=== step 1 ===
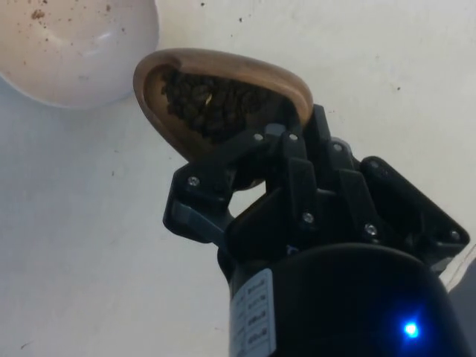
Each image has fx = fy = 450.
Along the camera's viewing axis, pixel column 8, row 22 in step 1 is 332 mm out.
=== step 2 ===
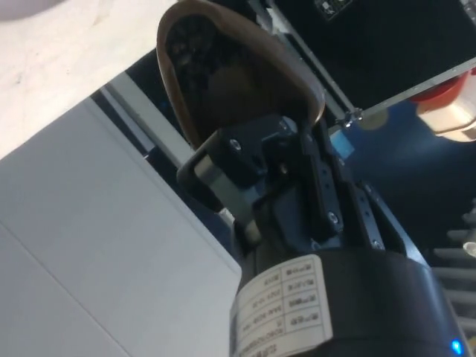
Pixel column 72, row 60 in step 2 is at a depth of 547 mm.
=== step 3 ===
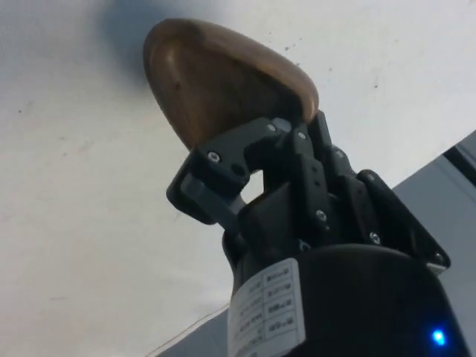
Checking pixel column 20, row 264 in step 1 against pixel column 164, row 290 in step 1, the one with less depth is pixel column 20, row 264 in step 1.
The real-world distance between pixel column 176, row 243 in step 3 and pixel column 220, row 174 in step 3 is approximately 310 mm.
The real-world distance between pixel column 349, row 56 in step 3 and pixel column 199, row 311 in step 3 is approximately 397 mm.
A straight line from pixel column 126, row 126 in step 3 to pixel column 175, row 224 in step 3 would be 144 mm long.
